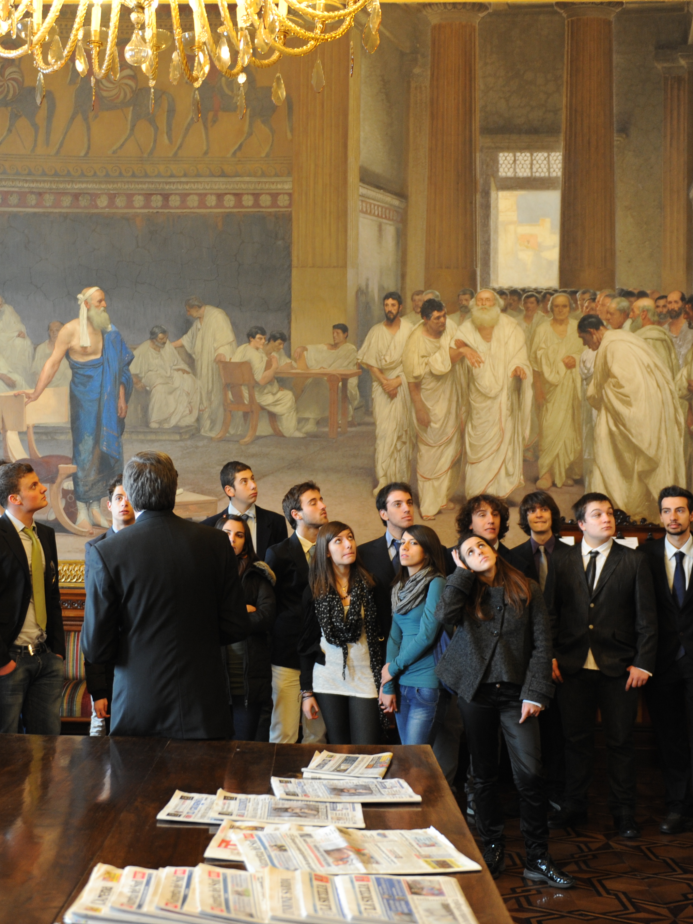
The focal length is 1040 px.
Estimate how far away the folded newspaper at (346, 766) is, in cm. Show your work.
Edge pixels: (308, 764), (390, 763)
Actual size ≈ 22.6 cm
Size in the image = sqrt((390 - 308)^2 + (764 - 763)^2) = 82 px
Depth = focal length * actual size / size in the image = 1040 * 22.6 / 82 = 286.6 cm
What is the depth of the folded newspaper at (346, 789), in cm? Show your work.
Edge pixels: (272, 789), (413, 790)
Actual size ≈ 35.3 cm
Size in the image = sqrt((413 - 272)^2 + (790 - 789)^2) = 141 px
Depth = focal length * actual size / size in the image = 1040 * 35.3 / 141 = 260.4 cm
